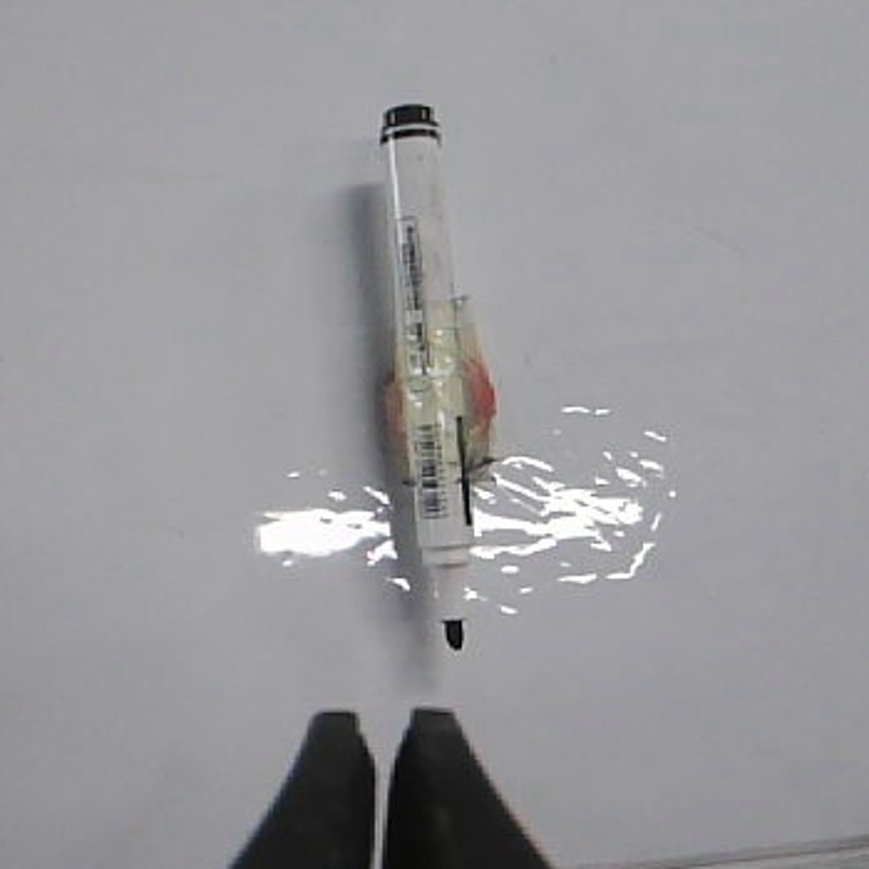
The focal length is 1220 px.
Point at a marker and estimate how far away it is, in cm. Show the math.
Location: (440, 376)
Endpoints: (427, 109), (459, 646)
Size in pixels = sqrt((459 - 427)^2 + (646 - 109)^2) = 538 px
Actual size ≈ 13.9 cm
Distance = focal length * actual size / size in pixels = 1220 * 13.9 / 538 = 31.5 cm
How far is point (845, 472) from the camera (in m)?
0.347
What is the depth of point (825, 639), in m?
0.342
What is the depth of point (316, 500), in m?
0.322
